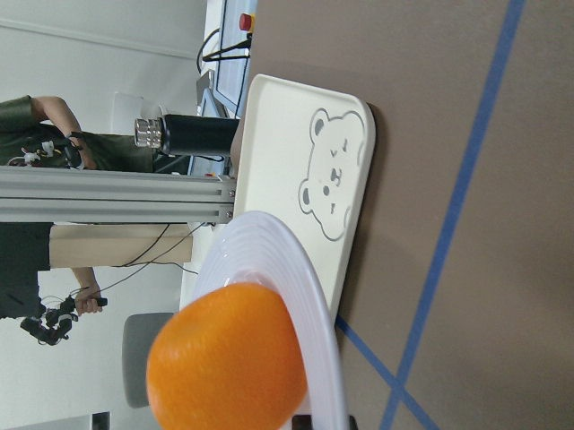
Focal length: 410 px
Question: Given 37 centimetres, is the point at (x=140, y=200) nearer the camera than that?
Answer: Nope.

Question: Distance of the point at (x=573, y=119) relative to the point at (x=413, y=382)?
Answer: They're about 19.2 centimetres apart.

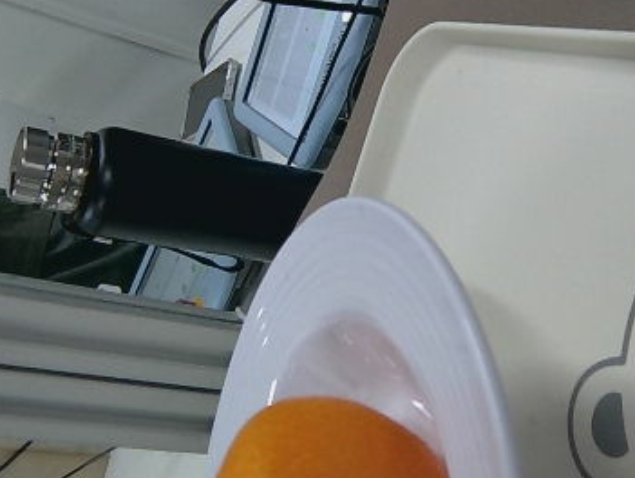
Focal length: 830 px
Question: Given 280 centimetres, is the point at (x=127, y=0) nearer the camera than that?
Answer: Yep.

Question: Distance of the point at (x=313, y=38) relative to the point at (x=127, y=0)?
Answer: They're about 167.4 centimetres apart.

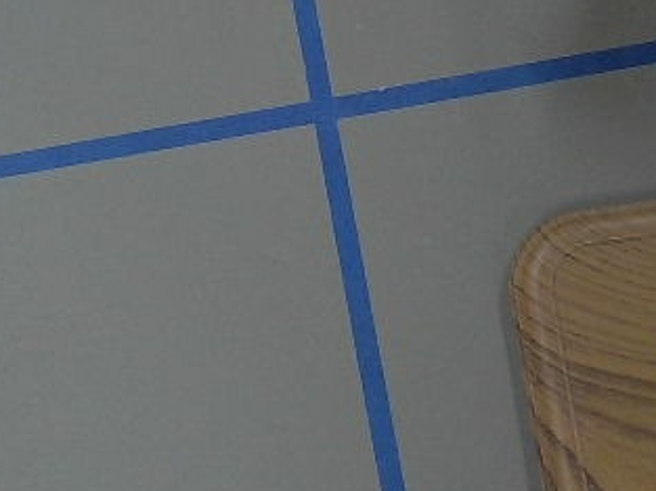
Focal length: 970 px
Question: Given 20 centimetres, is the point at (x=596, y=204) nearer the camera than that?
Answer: Nope.

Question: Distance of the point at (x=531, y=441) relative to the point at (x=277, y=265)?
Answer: They're about 12.9 centimetres apart.

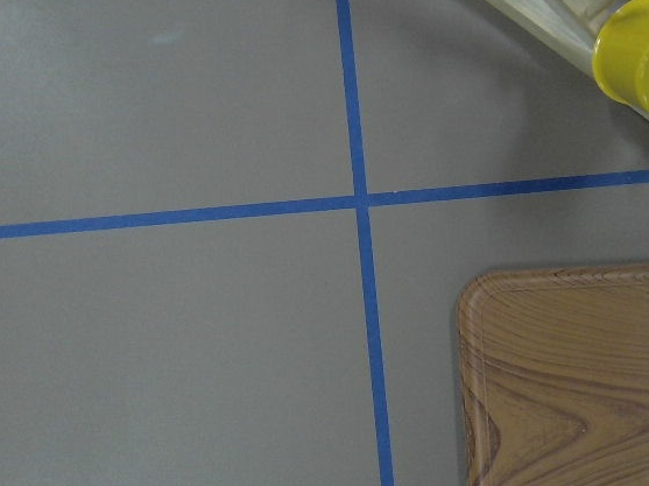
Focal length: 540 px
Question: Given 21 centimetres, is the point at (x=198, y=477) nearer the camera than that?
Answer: Nope.

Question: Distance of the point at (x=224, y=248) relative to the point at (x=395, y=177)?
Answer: They're about 14.3 centimetres apart.

